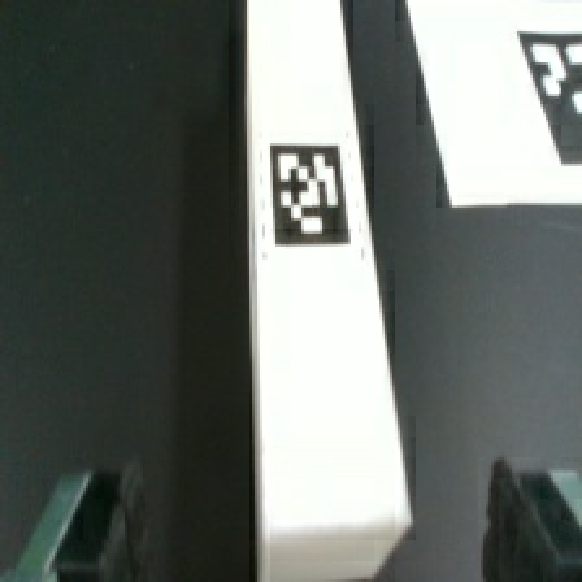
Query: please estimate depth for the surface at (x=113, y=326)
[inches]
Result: 4.9 inches
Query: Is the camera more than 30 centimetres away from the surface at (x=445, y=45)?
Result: no
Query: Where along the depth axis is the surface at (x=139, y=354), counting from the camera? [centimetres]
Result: 12.2 centimetres
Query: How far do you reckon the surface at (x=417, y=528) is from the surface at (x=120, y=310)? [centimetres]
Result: 9.4 centimetres
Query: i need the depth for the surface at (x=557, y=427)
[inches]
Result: 5.1 inches
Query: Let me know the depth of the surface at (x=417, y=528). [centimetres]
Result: 11.4 centimetres
